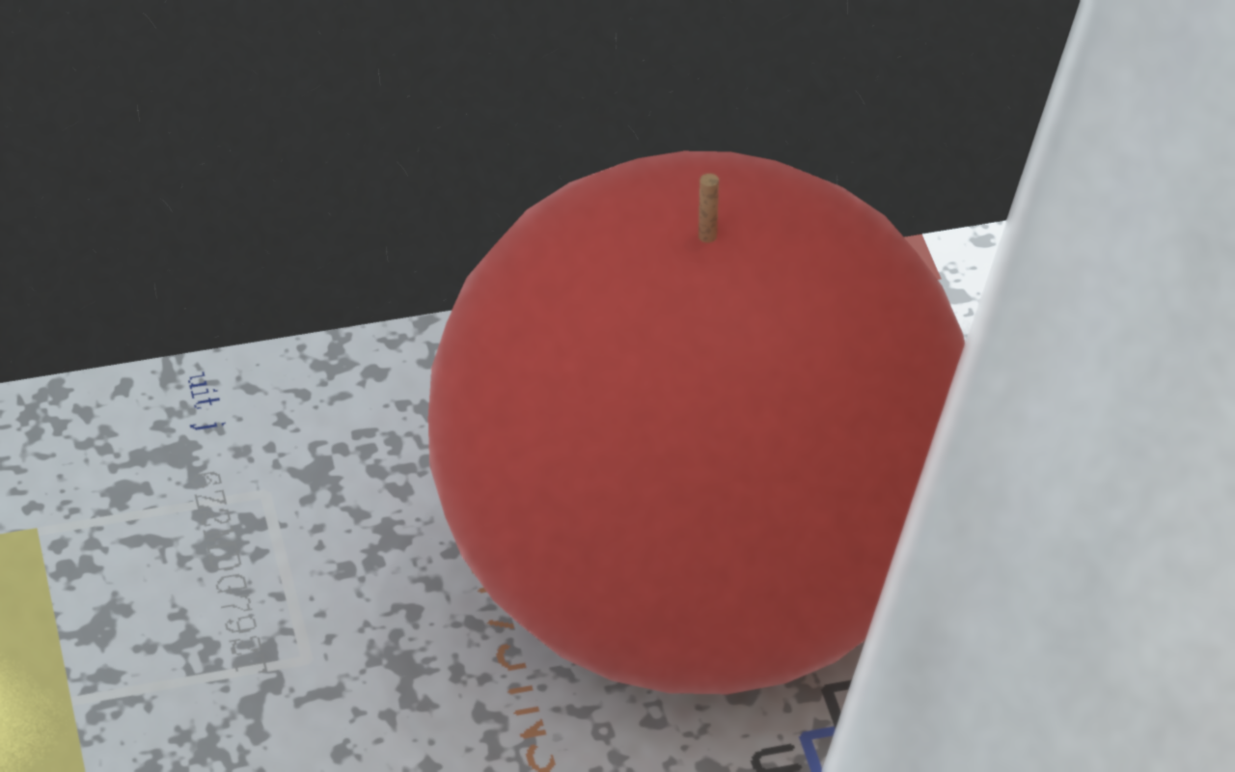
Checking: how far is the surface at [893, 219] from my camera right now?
115.8 cm.

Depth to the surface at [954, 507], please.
29.7 cm.

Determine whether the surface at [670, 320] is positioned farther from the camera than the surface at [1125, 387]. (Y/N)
Y.

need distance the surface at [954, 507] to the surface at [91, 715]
32.0 cm.

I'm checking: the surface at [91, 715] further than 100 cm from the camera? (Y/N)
N.

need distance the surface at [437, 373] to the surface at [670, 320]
4.2 cm.

